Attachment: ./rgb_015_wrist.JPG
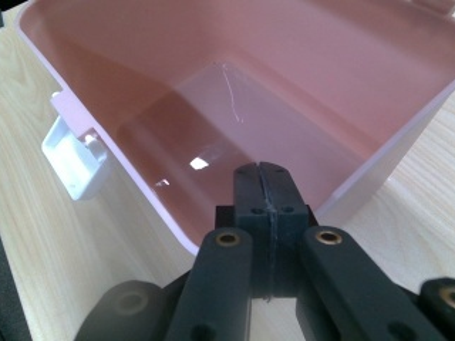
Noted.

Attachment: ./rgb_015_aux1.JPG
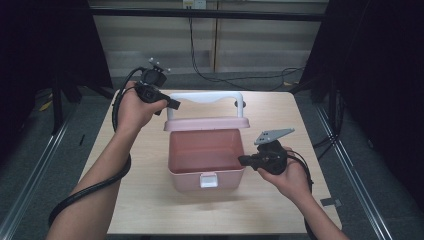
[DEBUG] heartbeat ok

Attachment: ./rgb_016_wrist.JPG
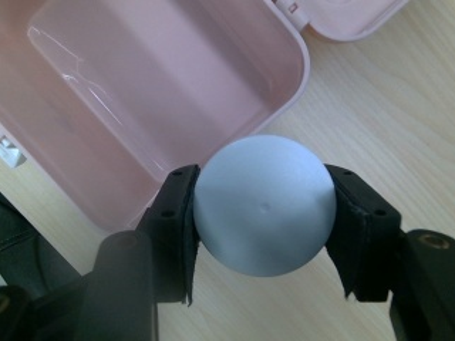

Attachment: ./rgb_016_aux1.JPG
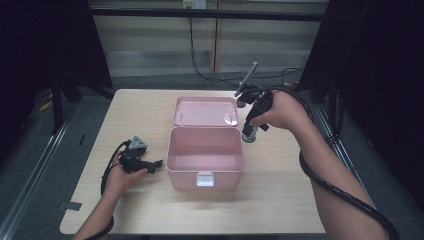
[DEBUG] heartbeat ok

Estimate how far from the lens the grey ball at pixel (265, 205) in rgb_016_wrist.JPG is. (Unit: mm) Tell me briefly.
I'd say 85 mm.
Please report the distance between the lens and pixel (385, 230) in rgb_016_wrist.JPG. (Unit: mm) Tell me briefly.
I'd say 71 mm.
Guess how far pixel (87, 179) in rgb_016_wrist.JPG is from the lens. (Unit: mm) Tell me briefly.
I'd estimate 206 mm.
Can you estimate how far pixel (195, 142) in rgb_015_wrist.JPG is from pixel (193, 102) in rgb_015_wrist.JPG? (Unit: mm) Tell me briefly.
It's about 46 mm.
